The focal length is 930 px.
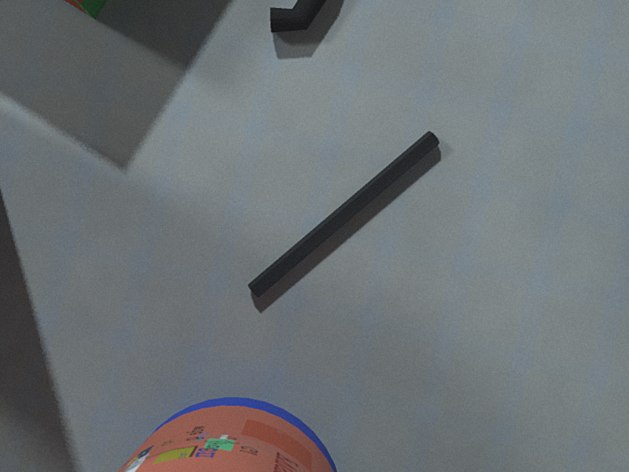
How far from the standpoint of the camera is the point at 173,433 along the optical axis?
21.8 centimetres

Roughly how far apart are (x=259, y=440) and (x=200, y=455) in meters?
0.025

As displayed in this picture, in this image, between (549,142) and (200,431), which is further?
(549,142)

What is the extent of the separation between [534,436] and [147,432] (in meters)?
0.109

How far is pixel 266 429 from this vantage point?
0.737 ft

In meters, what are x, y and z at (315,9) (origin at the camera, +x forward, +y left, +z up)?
(0.257, 0.000, 0.063)

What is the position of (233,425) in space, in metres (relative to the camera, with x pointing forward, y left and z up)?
(0.218, 0.019, -0.045)

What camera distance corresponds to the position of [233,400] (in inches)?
10.03

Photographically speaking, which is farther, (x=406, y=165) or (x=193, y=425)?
(x=406, y=165)

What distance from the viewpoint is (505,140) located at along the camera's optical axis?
0.262m

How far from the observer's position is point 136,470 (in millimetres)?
185

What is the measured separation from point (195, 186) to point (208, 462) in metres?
0.101

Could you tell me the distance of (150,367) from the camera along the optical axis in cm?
26.1

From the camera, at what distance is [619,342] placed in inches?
10.28

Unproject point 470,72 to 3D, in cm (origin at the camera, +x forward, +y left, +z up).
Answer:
(26.2, -4.4, 4.6)

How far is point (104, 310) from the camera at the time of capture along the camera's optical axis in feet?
0.857

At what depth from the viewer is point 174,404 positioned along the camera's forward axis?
0.261 meters

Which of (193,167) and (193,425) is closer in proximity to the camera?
(193,425)

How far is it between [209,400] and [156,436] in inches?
1.26

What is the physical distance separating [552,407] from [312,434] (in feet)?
0.223
